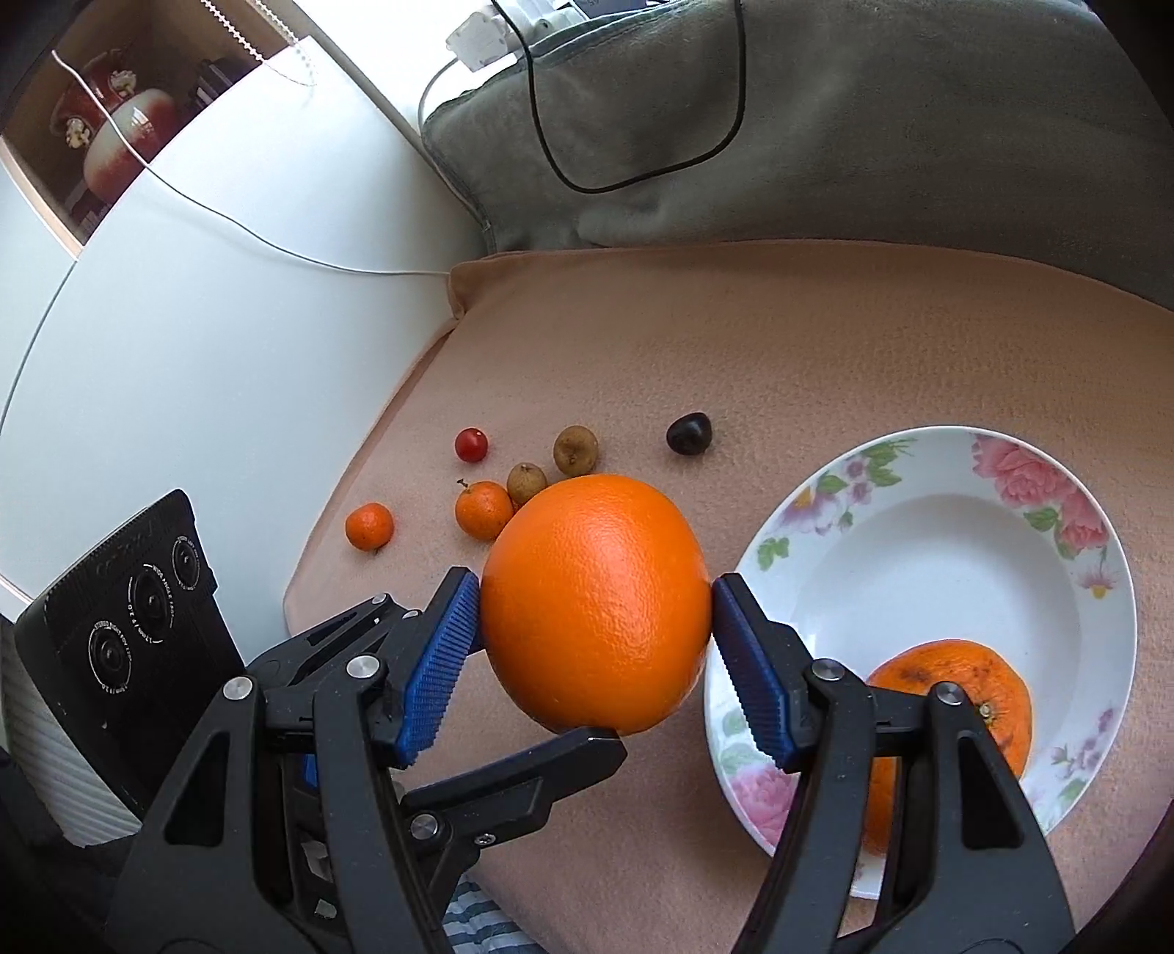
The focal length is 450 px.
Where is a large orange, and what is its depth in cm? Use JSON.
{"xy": [593, 581], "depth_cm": 9.8}
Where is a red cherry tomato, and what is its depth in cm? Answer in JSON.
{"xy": [470, 442], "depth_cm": 31.8}
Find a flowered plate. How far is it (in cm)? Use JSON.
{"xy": [927, 534], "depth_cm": 14.7}
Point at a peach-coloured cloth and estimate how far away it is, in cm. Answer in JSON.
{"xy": [808, 349], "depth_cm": 23.1}
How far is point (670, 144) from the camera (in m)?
0.242
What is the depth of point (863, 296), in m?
0.222
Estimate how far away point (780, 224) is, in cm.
24.6
